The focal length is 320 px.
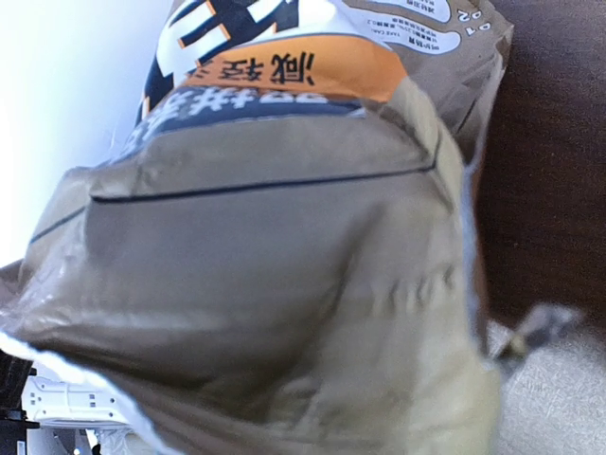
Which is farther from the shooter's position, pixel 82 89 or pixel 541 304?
pixel 82 89

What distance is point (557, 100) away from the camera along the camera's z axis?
0.385ft

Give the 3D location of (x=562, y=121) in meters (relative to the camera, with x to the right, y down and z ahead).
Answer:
(0.124, -0.050, 0.116)

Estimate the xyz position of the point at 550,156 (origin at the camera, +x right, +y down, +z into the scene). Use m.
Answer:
(0.118, -0.033, 0.123)

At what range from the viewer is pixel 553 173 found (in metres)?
0.122

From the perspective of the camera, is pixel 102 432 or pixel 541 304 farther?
pixel 102 432

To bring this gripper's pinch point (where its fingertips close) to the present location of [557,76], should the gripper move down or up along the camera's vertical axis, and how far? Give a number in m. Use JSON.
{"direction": "up", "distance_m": 0.130}

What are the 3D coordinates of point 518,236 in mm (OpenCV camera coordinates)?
(106, 5, 138)

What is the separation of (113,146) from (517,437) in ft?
1.850

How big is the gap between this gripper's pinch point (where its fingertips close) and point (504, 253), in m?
0.120

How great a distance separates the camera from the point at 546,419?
0.352ft

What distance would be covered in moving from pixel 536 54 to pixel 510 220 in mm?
92

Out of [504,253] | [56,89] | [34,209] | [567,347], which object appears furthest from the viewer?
[34,209]

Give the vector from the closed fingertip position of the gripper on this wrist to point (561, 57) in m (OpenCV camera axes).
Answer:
(0.127, -0.140, 0.020)

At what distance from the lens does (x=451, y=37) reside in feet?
0.401

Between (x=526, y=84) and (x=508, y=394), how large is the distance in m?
0.163

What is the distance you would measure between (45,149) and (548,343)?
60.0cm

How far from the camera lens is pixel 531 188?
0.132 metres

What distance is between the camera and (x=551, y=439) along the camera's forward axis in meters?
0.101

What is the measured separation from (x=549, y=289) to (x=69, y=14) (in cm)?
63.0

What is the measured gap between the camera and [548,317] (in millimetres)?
119

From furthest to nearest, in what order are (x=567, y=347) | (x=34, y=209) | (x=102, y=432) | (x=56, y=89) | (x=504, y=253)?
(x=102, y=432) → (x=34, y=209) → (x=56, y=89) → (x=504, y=253) → (x=567, y=347)

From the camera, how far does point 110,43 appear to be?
373 millimetres

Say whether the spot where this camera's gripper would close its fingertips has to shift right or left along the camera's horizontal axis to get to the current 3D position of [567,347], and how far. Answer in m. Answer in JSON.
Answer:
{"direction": "right", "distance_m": 0.119}

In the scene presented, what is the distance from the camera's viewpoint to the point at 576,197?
11.2 centimetres

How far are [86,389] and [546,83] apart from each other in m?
0.504

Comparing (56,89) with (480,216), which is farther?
(56,89)
